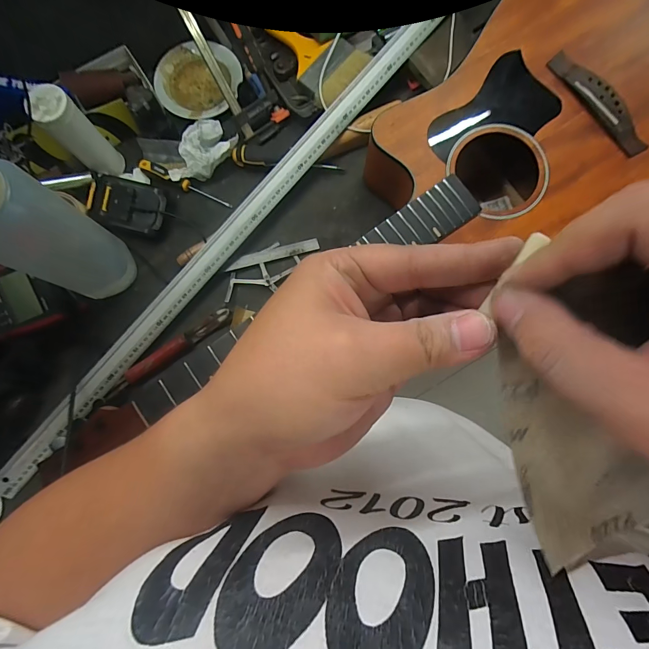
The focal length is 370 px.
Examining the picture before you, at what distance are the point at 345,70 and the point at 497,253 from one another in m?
0.524

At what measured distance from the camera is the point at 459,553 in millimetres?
164

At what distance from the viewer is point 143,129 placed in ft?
1.765

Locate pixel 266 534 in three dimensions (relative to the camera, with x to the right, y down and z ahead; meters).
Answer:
(-0.026, 0.094, 0.164)

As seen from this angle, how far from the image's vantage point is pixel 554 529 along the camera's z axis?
15.1cm

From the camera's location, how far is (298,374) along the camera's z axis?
0.422 ft

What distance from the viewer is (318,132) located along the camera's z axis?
522 millimetres

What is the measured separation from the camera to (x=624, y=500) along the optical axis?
16.1 centimetres

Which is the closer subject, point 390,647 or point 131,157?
point 390,647

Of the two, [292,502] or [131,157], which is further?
[131,157]

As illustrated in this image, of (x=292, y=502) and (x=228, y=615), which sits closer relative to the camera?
(x=228, y=615)

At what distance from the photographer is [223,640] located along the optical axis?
122mm

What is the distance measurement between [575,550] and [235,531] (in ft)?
0.478

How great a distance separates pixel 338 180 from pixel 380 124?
119 millimetres

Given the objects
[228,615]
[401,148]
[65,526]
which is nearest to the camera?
[228,615]

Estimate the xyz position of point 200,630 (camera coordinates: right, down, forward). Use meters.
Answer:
(-0.043, 0.105, 0.125)

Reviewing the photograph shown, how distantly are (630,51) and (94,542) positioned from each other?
2.378 feet

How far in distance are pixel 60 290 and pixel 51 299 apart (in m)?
0.019

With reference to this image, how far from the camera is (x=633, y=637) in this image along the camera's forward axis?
127 mm

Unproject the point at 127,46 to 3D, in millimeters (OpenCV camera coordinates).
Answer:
(-283, -401, 527)

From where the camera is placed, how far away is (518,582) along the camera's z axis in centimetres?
14.9

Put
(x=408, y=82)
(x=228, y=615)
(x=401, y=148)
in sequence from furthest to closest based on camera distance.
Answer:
(x=408, y=82), (x=401, y=148), (x=228, y=615)

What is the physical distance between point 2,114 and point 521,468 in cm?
67.9
